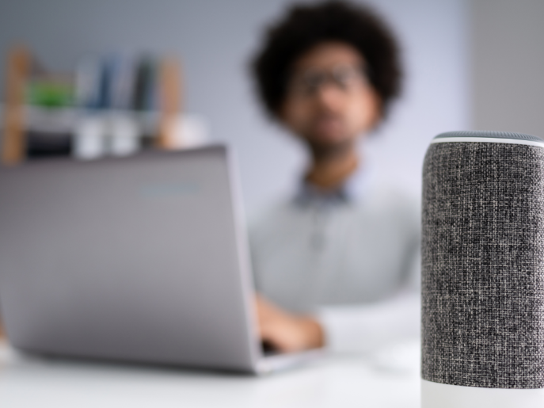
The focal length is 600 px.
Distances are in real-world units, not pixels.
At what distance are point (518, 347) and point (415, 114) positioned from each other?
2932 millimetres

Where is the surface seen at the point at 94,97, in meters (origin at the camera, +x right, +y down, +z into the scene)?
(-0.76, -0.45, 2.57)

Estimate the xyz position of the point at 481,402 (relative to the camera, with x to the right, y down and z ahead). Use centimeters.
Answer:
(13, 12, 37)

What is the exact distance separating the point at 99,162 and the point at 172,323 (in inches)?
7.6

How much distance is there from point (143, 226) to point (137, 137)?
2107 mm

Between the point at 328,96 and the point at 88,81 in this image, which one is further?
the point at 88,81

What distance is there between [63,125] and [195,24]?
962 mm

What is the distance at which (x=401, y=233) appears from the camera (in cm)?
153

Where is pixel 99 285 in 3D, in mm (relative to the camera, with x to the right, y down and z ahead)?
(-197, 93, 687)

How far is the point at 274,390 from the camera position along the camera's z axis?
578mm

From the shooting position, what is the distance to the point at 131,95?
8.52 feet

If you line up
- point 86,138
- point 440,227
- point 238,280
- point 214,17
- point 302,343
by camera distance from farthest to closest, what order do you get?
point 214,17, point 86,138, point 302,343, point 238,280, point 440,227

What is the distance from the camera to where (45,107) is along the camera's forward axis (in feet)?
8.35

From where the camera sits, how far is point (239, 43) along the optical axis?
3.18m

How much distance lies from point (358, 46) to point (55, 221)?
1278 mm

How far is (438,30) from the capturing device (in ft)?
10.6

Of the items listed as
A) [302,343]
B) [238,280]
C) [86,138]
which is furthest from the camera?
[86,138]

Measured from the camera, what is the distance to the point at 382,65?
1795 mm

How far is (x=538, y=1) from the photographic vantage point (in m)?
2.53

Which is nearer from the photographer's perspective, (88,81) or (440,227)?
(440,227)

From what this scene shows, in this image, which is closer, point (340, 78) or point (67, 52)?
point (340, 78)

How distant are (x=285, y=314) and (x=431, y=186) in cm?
61

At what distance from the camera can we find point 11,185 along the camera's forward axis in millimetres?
730
